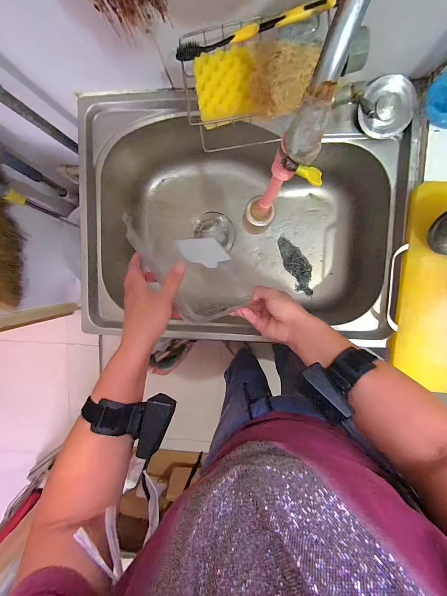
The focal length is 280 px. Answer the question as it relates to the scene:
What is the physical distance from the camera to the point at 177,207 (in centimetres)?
69.1

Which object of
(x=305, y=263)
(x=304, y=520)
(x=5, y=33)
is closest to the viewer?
(x=304, y=520)

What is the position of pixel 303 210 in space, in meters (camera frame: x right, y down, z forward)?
(0.188, -0.206, 0.649)

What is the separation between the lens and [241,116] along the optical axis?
337 mm

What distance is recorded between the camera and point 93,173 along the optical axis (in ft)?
1.706

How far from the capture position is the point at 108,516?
0.894 feet

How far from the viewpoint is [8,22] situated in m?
0.368

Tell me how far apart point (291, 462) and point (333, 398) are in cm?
9.1

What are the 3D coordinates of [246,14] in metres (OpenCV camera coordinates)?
(0.026, -0.321, 0.313)

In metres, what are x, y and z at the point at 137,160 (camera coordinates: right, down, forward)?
(-0.189, -0.300, 0.604)

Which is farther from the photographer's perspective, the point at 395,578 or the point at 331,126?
the point at 331,126

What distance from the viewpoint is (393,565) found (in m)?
0.175

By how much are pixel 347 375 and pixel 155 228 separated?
55.1 cm

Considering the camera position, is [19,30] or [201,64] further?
[19,30]

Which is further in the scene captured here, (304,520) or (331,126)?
(331,126)

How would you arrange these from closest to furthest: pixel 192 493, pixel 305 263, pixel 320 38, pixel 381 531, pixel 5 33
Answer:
pixel 381 531
pixel 192 493
pixel 320 38
pixel 5 33
pixel 305 263

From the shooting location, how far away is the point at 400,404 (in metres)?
0.304

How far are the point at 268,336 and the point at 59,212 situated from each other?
3.075 feet

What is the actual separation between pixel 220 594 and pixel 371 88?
62.4 centimetres

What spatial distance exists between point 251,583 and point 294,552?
0.036 meters

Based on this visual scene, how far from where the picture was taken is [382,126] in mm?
454

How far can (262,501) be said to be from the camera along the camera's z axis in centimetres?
23.9
